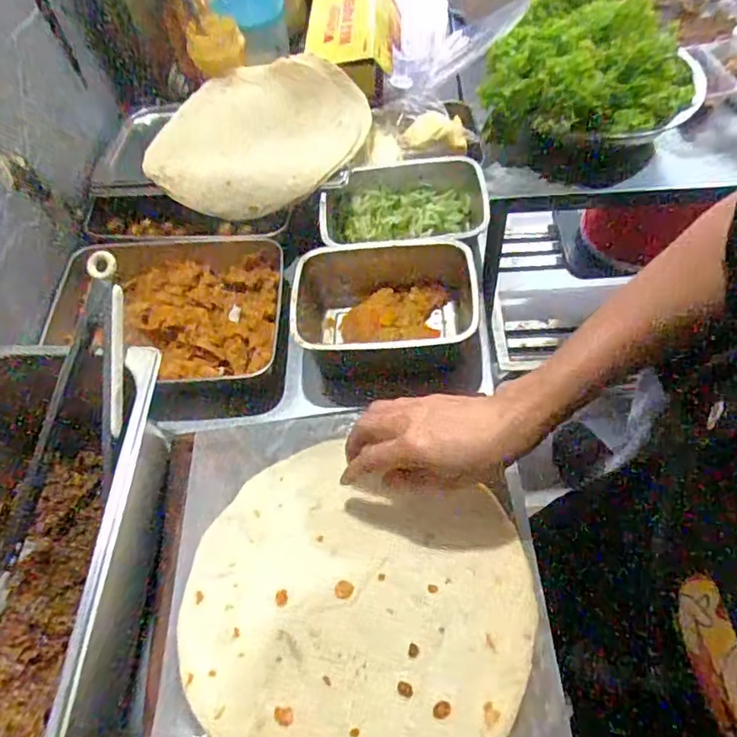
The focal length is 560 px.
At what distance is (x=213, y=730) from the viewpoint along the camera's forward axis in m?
0.408

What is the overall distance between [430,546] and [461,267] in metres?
0.313

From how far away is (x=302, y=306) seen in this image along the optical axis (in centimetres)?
66.2

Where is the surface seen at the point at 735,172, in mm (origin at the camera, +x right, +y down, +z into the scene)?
(481, -257, 738)

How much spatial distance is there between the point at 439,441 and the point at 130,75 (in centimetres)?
67.7

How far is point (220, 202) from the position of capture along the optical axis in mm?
668

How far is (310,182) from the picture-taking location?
669 millimetres

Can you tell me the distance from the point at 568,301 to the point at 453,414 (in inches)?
53.94

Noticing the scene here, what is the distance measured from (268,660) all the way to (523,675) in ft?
0.625

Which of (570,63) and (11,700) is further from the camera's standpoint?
(570,63)

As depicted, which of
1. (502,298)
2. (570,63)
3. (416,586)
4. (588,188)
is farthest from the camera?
(502,298)

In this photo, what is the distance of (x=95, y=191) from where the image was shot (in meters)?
0.689

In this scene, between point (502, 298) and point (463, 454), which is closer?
point (463, 454)

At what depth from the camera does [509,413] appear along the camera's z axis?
1.309 ft

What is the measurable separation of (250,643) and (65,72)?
0.672 meters

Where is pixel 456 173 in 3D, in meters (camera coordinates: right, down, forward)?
(0.106, -0.235, 0.679)

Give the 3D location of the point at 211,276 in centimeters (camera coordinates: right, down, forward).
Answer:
(-18.9, -11.1, 68.0)

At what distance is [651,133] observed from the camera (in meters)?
0.687

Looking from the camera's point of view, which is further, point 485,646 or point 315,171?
point 315,171

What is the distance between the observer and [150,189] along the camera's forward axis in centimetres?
72.0

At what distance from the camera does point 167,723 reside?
1.388 feet

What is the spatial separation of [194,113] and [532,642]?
742mm

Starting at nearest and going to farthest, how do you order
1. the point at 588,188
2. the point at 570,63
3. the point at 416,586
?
the point at 416,586
the point at 570,63
the point at 588,188
